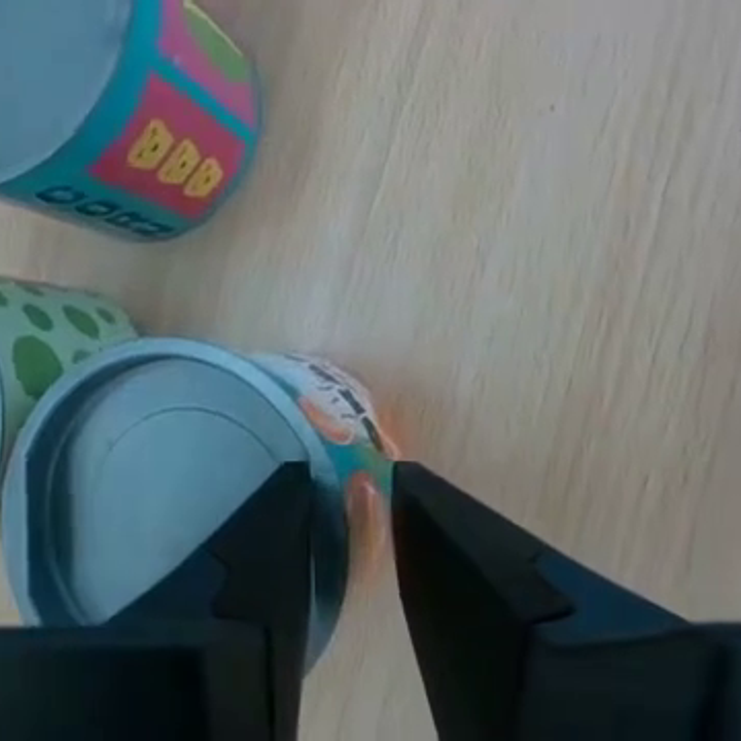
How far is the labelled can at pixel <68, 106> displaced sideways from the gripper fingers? left: 5.0 cm
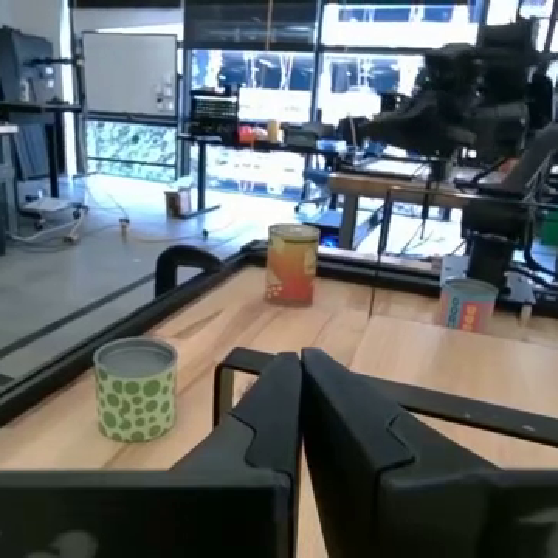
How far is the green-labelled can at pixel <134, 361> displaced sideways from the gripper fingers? left: 10.2 cm
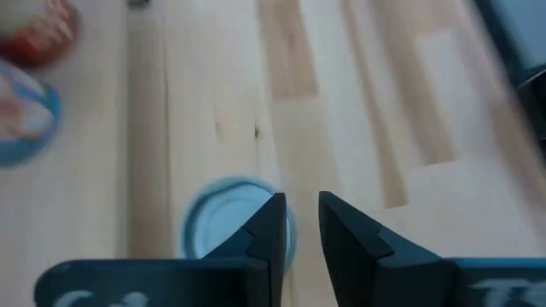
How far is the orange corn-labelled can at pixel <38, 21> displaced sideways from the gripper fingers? left: 18.5 cm
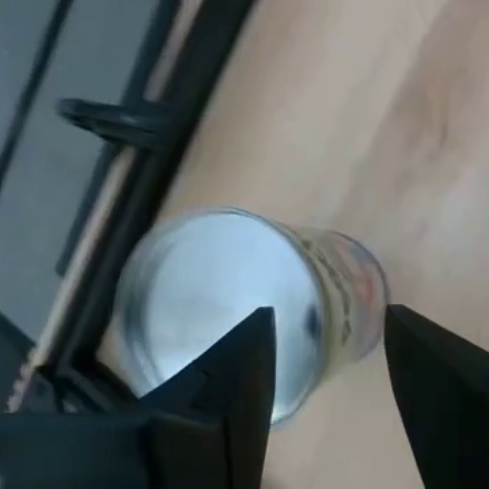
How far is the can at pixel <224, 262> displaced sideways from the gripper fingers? left: 2.7 cm
